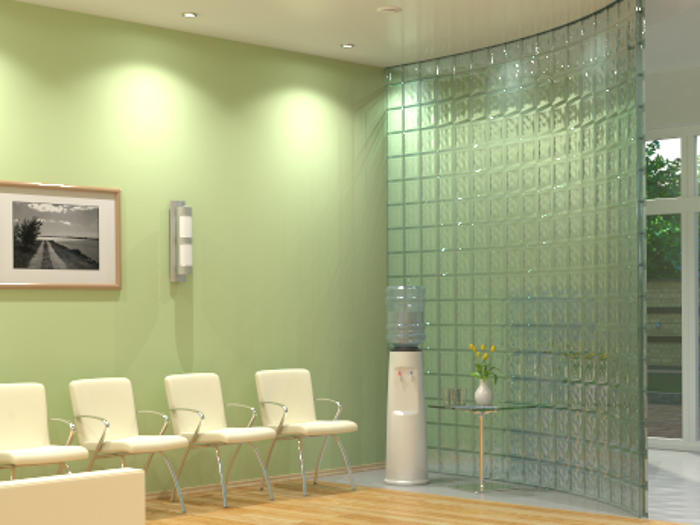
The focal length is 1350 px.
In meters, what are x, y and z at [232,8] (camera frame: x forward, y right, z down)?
(9.16, -0.78, -1.69)

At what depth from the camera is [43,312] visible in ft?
29.7

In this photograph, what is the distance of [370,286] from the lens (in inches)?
440

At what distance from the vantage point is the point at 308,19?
9472 millimetres

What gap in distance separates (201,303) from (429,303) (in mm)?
1995

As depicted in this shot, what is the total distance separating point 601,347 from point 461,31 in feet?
8.36

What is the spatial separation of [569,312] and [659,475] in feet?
6.07

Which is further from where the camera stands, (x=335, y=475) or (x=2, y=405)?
(x=335, y=475)

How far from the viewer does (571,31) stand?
9.56m

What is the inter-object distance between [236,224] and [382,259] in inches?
62.4

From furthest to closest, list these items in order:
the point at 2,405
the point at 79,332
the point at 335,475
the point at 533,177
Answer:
1. the point at 335,475
2. the point at 533,177
3. the point at 79,332
4. the point at 2,405

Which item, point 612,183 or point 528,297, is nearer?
point 612,183

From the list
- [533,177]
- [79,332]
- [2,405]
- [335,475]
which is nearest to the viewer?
[2,405]

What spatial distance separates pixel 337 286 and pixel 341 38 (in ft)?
6.60

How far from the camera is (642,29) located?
848cm

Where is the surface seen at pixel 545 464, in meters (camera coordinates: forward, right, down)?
(9.79, 1.43, 1.49)

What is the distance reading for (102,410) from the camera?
909cm

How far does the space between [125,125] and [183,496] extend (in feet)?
8.71

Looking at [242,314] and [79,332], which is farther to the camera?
[242,314]

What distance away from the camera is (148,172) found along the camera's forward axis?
9666 millimetres

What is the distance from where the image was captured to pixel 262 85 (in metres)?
10.4

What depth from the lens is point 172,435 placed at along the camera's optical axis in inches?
353

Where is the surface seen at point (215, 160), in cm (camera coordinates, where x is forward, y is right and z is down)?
(1009, -99, -75)
